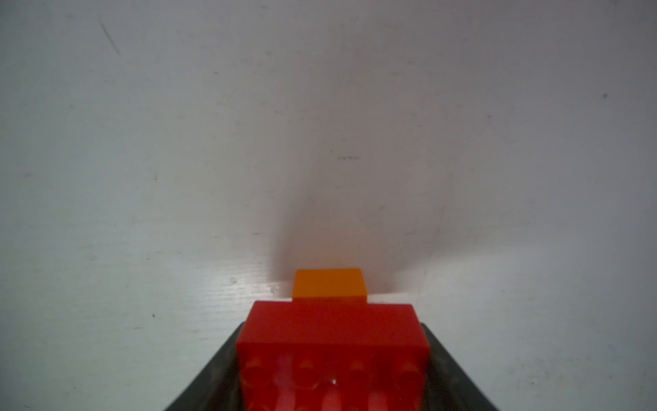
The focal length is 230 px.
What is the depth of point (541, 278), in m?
0.119
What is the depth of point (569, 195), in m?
0.107
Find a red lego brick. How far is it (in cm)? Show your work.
Position in the image: (325, 356)
Edges: (237, 355), (428, 355)
Span in pixels = 428 - 237 = 191 px
Actual span ≈ 5.4 cm
Distance = focal length · actual span / span in pixels = 230 · 5.4 / 191 = 6.5 cm
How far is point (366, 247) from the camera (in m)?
0.110
